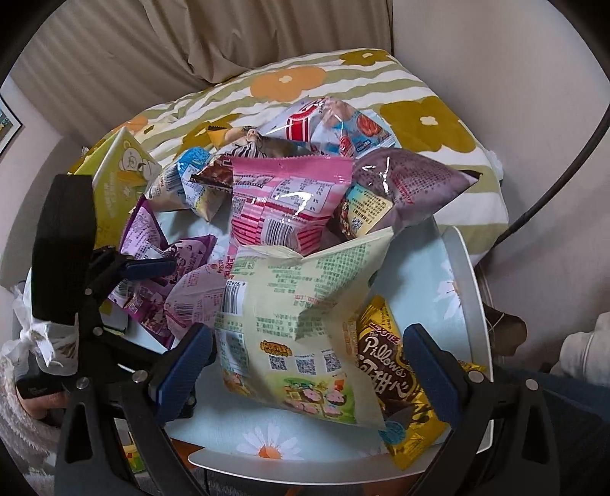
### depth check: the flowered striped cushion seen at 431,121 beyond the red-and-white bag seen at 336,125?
Yes.

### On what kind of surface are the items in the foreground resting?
A light blue, daisy-patterned tray-like surface.

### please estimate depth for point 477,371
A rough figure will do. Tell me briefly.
The distance between the lens and point 477,371 is 62 millimeters.

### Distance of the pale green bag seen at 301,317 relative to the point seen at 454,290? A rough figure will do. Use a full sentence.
In the real scene, the point seen at 454,290 and the pale green bag seen at 301,317 are separated by 145 millimeters, point to point.

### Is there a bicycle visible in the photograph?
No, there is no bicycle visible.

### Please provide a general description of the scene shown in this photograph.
A wide-angle view shows an assortment of colourful snack packets piled together, with a large pale green one at the front. Dark gripper parts extend into the view from the lower edge and the left side. Behind the pile are a striped, flower-patterned fabric and a beige curtain.

